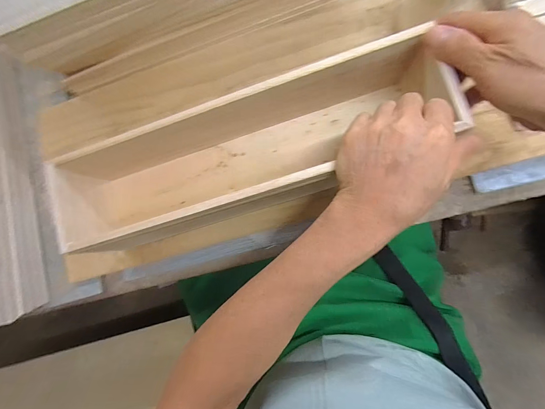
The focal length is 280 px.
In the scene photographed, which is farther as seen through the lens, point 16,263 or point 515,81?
point 16,263

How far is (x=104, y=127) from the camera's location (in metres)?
0.374

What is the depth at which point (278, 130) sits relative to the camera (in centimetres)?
33.4

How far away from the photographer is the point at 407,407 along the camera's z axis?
0.210 meters

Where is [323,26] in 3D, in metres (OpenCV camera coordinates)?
(0.065, -0.226, 0.352)

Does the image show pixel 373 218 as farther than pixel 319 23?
No

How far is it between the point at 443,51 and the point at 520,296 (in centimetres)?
104.7

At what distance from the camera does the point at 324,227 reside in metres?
0.219

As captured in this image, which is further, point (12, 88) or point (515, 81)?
point (12, 88)

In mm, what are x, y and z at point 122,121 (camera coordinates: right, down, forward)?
(-205, -113, 379)

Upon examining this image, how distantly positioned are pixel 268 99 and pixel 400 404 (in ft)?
0.922

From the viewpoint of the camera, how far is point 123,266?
0.368 m

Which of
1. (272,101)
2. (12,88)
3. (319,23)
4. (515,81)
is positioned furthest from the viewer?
(12,88)

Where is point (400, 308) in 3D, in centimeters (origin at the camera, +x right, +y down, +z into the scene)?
(15.8, 12.8, 34.0)

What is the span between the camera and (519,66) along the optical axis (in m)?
0.191

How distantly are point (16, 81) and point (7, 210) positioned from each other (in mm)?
205

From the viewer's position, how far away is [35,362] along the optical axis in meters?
0.656

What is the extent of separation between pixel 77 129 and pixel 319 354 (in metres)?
0.413

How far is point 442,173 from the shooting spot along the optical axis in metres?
0.199

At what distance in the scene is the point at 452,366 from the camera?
316 millimetres

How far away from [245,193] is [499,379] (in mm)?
1088

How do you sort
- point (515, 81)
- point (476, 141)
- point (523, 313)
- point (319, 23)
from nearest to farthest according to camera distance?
point (515, 81), point (476, 141), point (319, 23), point (523, 313)

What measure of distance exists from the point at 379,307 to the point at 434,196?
19.6cm
